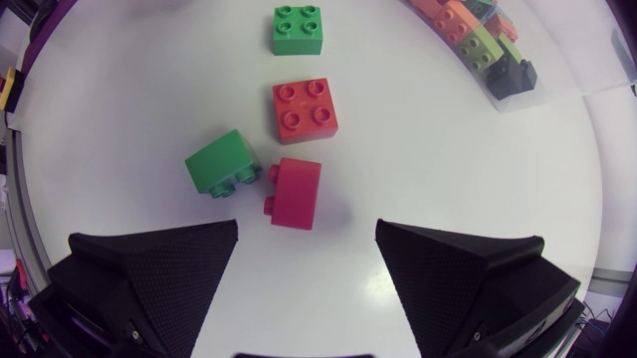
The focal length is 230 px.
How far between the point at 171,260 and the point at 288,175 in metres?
0.06

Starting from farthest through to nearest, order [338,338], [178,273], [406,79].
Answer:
[406,79] > [338,338] > [178,273]

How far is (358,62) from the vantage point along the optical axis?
0.14 metres

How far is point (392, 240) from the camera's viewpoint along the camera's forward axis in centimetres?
8.9

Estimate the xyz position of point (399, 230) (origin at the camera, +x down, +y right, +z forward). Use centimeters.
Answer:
(2.5, 3.6, 8.3)

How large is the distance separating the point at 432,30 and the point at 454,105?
76 millimetres

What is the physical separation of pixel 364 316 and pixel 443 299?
0.10 meters

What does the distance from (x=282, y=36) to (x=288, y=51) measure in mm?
14

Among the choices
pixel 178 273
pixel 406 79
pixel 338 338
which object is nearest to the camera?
pixel 178 273

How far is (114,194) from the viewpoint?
125 mm

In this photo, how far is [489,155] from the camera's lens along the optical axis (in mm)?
145

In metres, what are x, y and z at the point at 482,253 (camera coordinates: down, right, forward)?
(0.021, 0.042, 0.041)

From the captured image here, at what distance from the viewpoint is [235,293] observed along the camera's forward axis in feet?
0.41

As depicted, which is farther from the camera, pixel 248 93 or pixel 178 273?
pixel 248 93

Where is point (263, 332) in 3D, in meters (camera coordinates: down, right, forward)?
(0.112, -0.031, 0.121)

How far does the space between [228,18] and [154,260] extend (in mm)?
176

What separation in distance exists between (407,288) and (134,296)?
90 mm

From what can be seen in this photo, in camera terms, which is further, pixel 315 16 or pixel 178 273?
pixel 315 16

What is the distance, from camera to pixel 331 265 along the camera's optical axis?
0.13 m

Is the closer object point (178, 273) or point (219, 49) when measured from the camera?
point (178, 273)

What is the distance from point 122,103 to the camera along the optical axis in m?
0.13

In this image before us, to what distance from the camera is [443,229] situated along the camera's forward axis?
136 mm

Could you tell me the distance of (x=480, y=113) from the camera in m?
0.15
